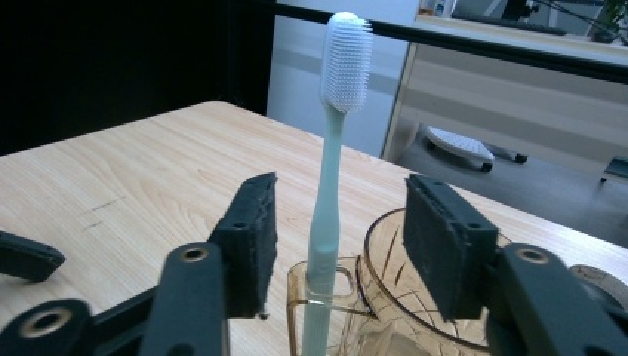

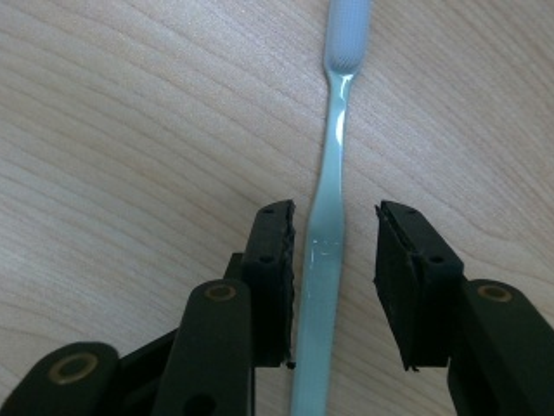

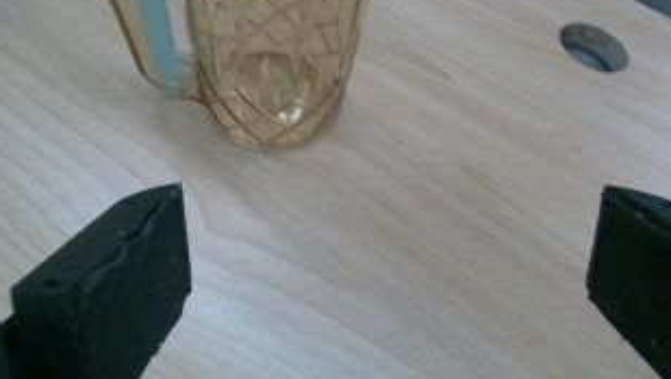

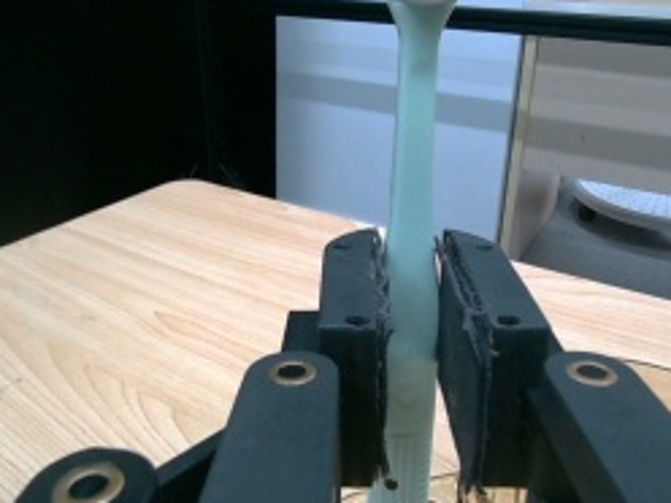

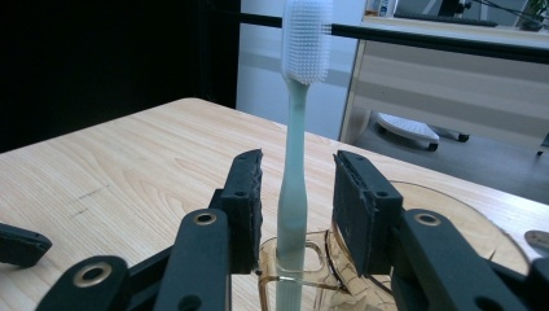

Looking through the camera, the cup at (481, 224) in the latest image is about 0.13 m away.
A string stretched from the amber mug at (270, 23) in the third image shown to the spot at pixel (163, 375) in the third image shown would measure 0.13 m.
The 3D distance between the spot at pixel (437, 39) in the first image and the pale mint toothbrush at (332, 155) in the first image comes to 1.06 m.
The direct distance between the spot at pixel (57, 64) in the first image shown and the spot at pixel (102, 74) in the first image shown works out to 0.15 m.
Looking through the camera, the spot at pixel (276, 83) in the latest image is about 1.63 m away.
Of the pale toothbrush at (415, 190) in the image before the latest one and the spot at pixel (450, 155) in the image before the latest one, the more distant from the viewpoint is the spot at pixel (450, 155) in the image before the latest one.
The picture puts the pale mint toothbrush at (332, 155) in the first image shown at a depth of 0.12 m.
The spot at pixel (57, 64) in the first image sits 1.06 m from the camera.
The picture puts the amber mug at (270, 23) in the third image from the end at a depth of 0.16 m.
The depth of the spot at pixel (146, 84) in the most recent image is 1.40 m.
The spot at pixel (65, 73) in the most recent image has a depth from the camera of 1.09 m.
